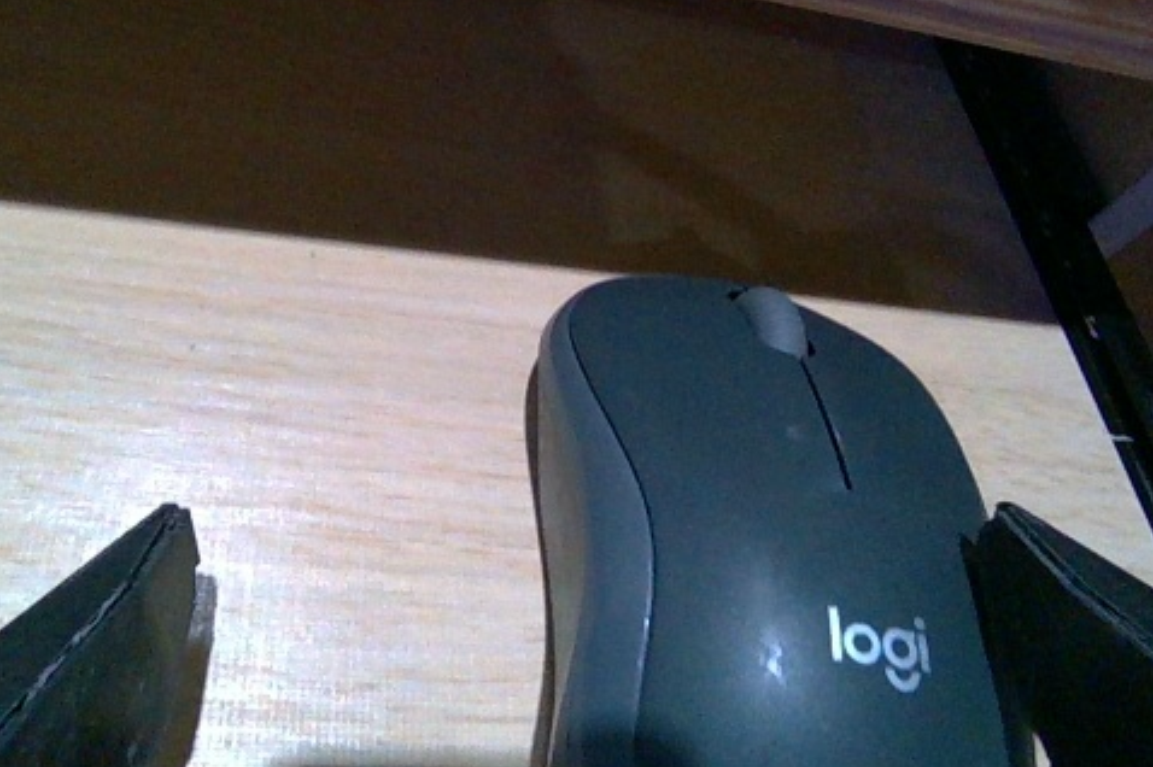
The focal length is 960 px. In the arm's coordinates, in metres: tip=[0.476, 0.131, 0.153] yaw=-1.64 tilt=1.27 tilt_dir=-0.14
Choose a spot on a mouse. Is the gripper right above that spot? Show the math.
Mouse: at (780, 582)
Spot straight below the gripper: (545, 596)
Offset right in the image ≈ 0.020 m
Offset up in the image ≈ -0.005 m
Image right, in the arm's axes = (cos(yaw), sin(yaw)) = (cos(-1.64), sin(-1.64)) = (-0.069, -0.998)
Image up, in the arm's axes = (-sin(yaw), cos(yaw)) = (0.998, -0.069)
Move = offset right · image right + offset up · image up = 0.020 · (-0.069, -0.998) + (-0.005) · (0.998, -0.069) = (-0.006, -0.020) m
Goal = tip + move = (0.476, 0.131) + (-0.006, -0.020) = (0.470, 0.111) m
Distance to move = √((-0.006)² + (-0.020)²) = 0.021 m
Lined up (within 0.02 m)? 0.021 ≥ 0.02, so no
